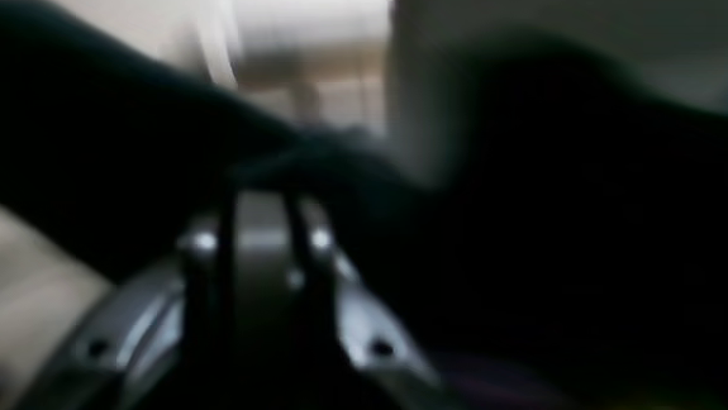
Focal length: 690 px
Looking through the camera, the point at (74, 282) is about 509 millimetres away.
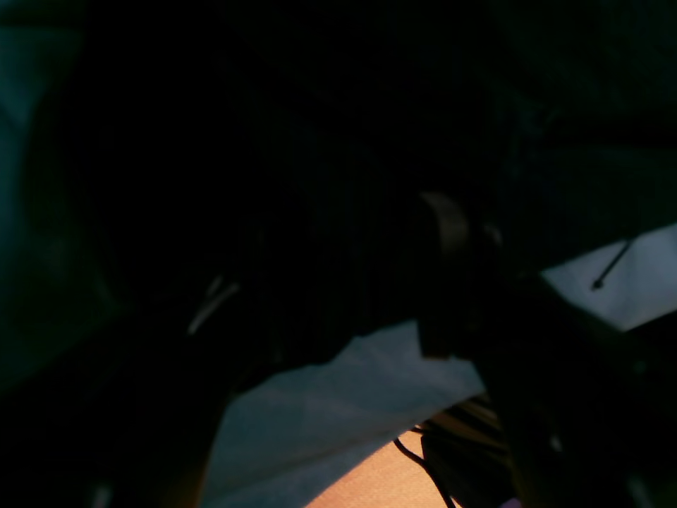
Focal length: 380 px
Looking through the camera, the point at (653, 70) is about 260 millimetres away.
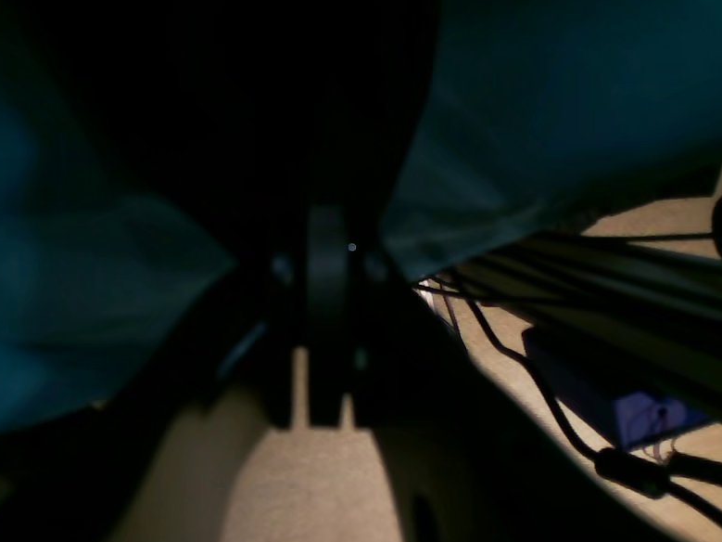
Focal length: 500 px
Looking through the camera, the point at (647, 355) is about 296 millimetres away.
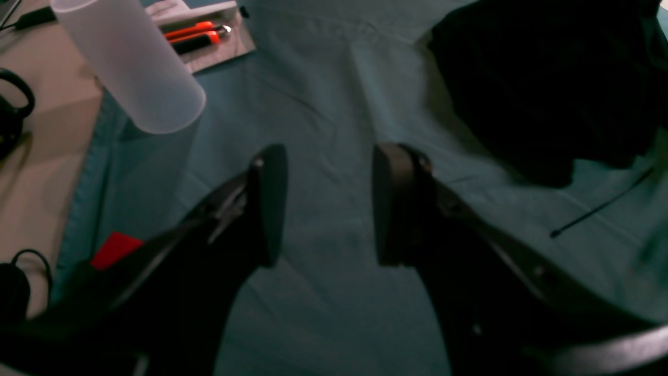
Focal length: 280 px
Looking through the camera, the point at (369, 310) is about 232 millimetres away.
